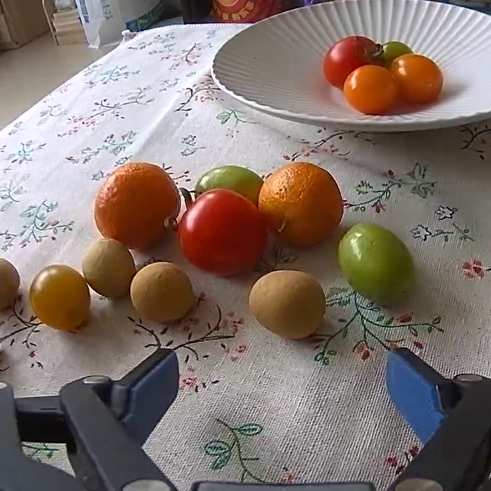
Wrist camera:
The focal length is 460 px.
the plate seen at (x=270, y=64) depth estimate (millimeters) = 293
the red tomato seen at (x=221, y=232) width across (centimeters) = 3.6
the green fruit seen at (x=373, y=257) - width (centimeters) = 3.3
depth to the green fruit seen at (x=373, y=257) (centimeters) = 16.6
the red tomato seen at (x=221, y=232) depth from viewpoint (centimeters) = 18.3
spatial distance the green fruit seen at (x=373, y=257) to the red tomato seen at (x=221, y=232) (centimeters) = 6.0
